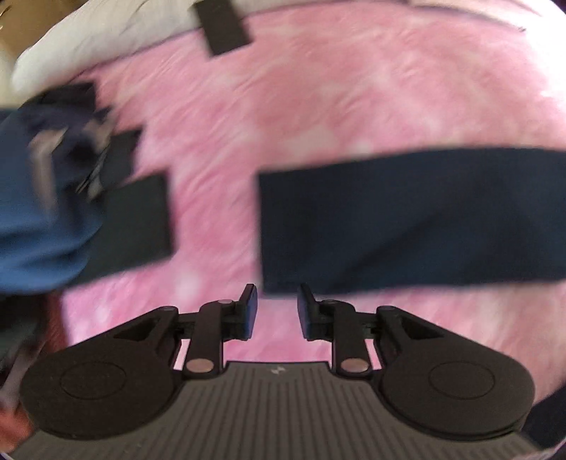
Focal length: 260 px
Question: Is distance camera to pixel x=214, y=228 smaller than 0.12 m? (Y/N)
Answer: N.

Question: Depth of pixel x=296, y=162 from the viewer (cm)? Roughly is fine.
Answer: Somewhere near 25 cm.

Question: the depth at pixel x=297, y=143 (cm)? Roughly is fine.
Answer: 26 cm or so.

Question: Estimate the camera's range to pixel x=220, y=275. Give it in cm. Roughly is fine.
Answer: I'd estimate 22 cm.

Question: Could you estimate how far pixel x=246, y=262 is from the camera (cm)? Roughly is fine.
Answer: The depth is 22 cm.

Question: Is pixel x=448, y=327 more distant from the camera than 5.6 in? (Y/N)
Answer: Y.

